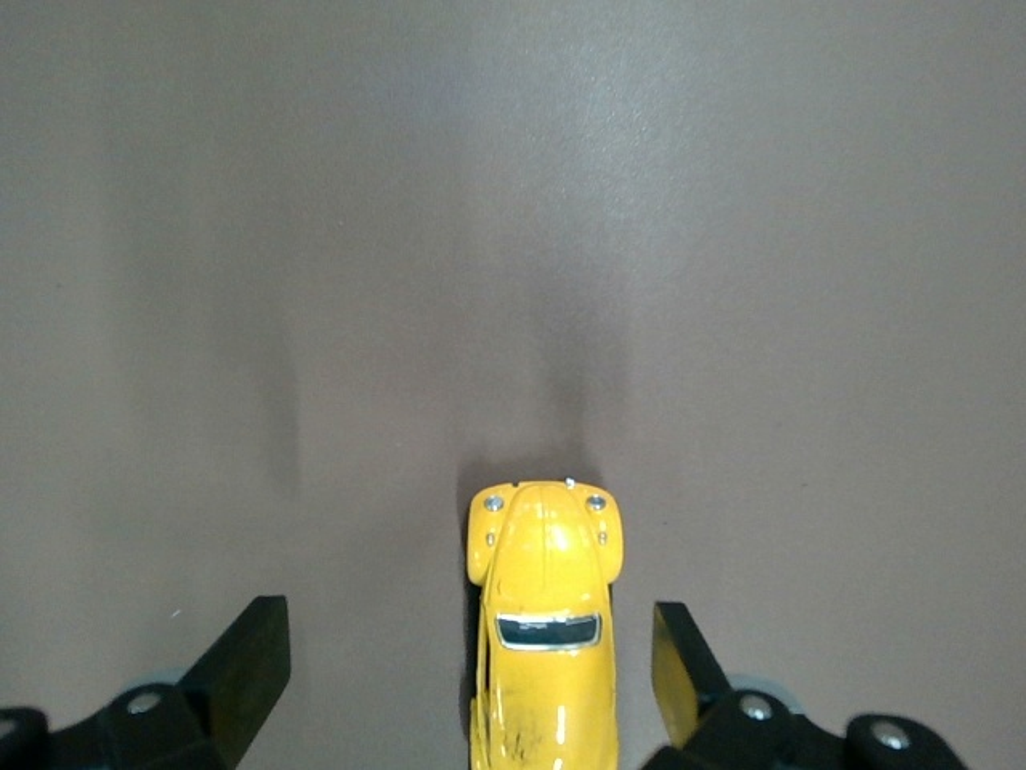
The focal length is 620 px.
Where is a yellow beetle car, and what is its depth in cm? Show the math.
Position in the image: (542, 538)
Endpoints: (480, 624), (611, 624)
Size in pixels = 611 − 480 = 131 px
Real size ≈ 3.7 cm
Depth = focal length × real size / size in pixels = 620 × 3.7 / 131 = 17.5 cm
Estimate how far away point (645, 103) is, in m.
0.198
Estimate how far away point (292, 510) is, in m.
0.198
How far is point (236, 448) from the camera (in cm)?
19.7
